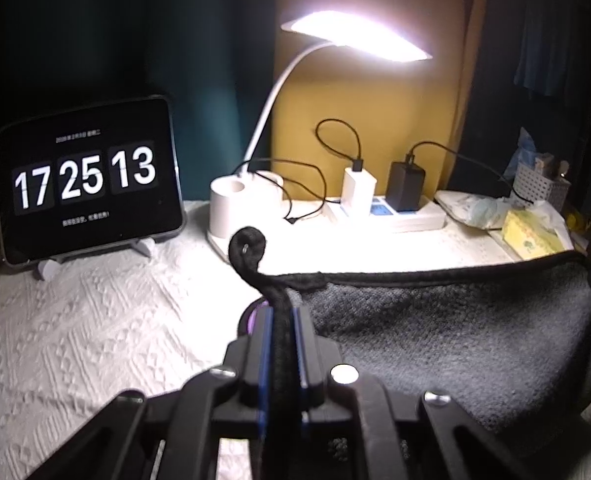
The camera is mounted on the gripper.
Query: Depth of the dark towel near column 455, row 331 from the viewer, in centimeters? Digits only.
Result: 12.4
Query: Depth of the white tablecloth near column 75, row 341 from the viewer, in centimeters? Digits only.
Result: 20.6
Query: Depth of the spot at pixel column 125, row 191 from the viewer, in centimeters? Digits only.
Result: 31.6
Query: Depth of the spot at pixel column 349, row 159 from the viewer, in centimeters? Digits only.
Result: 42.6
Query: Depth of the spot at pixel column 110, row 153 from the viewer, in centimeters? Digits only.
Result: 30.3
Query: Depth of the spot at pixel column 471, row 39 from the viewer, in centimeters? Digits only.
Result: 30.0
